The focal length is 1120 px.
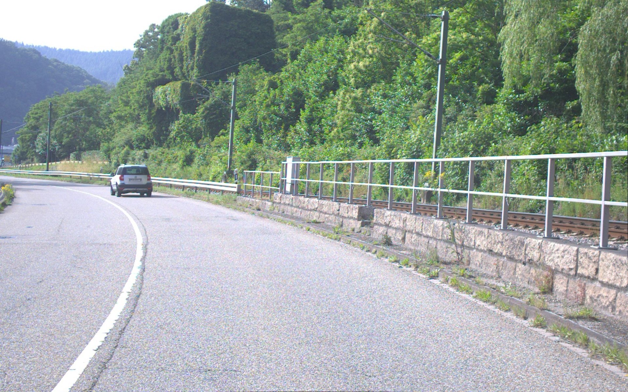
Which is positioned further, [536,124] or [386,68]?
[386,68]

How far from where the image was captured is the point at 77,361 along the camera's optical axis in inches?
359

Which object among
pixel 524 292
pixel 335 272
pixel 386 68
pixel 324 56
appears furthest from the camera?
pixel 324 56

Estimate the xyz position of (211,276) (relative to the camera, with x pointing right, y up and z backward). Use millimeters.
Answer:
(-1444, -1207, -16101)

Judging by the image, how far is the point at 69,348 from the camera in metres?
9.72

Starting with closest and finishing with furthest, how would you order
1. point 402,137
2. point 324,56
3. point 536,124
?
point 536,124
point 402,137
point 324,56

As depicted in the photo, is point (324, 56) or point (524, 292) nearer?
point (524, 292)

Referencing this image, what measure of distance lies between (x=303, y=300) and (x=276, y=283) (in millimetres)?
1955

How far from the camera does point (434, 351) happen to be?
31.5 feet

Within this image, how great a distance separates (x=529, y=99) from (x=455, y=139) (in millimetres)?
3158

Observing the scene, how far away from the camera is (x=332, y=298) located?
13546 mm

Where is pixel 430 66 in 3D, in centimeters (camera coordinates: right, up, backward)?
(553, 582, -5221)

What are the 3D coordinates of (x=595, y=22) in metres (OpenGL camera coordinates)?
(10.75, 6.42, -42.56)

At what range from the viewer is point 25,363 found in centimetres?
902

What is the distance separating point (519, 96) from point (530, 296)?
101 ft

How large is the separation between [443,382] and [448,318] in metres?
3.51

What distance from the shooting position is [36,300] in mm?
13192

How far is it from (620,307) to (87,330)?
17.1 feet

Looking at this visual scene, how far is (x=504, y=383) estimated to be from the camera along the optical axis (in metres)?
8.20

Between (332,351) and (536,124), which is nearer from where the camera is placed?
(332,351)

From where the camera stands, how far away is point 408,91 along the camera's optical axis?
5898 cm

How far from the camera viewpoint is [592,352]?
31.6 feet

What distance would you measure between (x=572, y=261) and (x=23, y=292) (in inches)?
265
